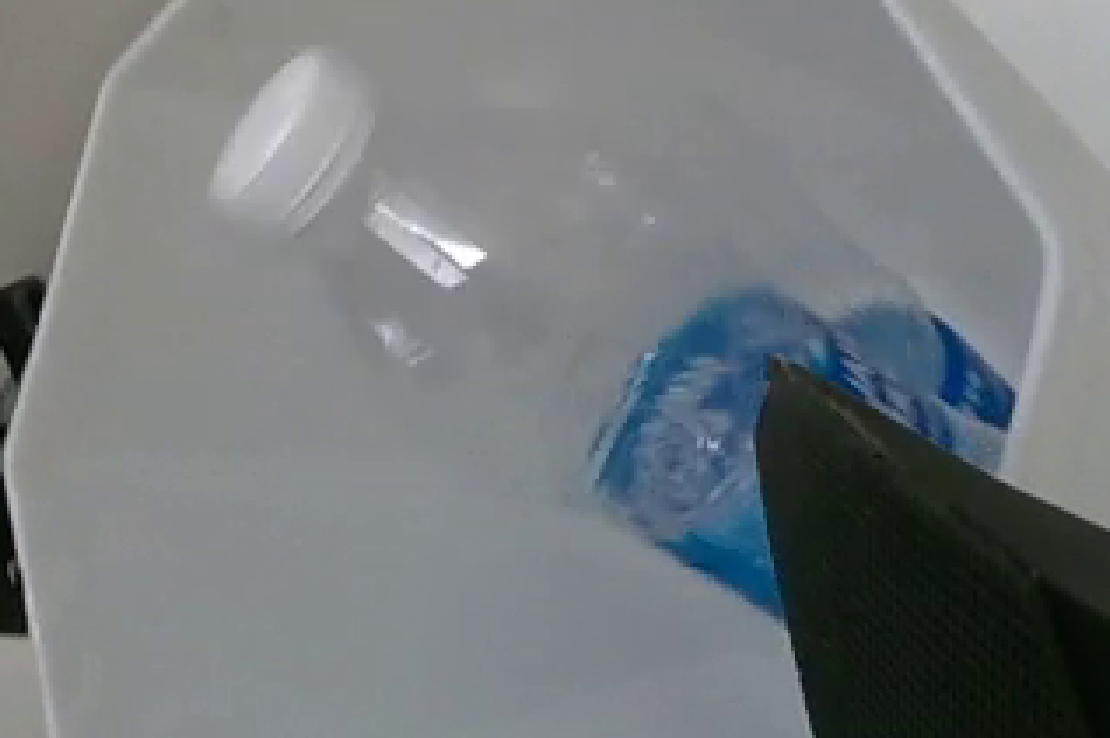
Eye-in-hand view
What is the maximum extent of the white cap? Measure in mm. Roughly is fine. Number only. 44
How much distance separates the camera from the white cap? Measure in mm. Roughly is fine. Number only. 319
